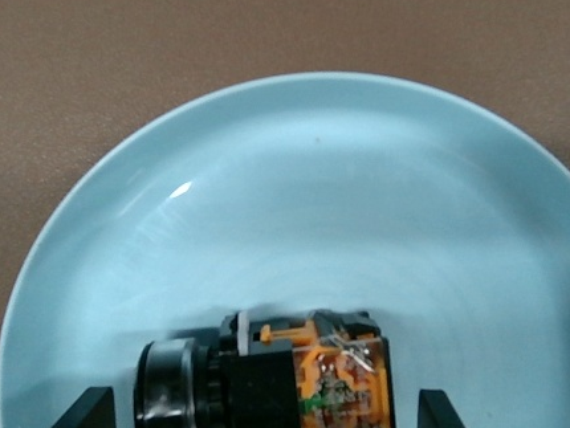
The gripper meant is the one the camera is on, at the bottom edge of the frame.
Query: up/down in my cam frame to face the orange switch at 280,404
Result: up
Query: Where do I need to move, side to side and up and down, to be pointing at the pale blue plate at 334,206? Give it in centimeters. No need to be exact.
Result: right by 2 / up by 7
